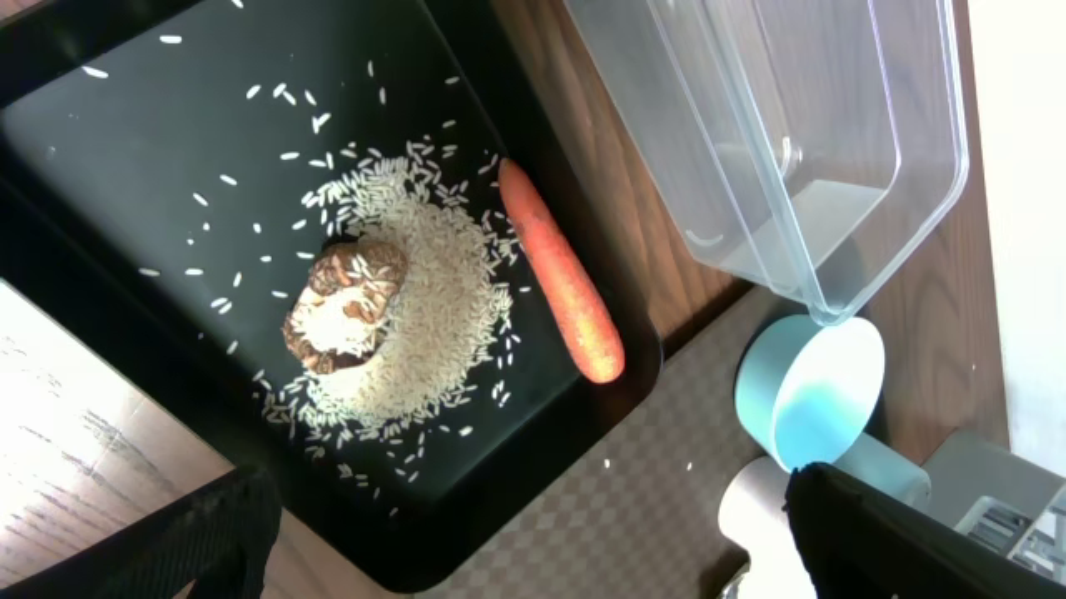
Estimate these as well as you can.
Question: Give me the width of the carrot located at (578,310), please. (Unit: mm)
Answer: 22

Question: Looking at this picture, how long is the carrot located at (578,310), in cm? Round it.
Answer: 13

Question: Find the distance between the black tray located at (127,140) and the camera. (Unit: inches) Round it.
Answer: 8

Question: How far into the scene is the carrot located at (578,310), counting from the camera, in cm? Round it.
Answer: 29

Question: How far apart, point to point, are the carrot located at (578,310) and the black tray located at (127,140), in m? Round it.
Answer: 0.21

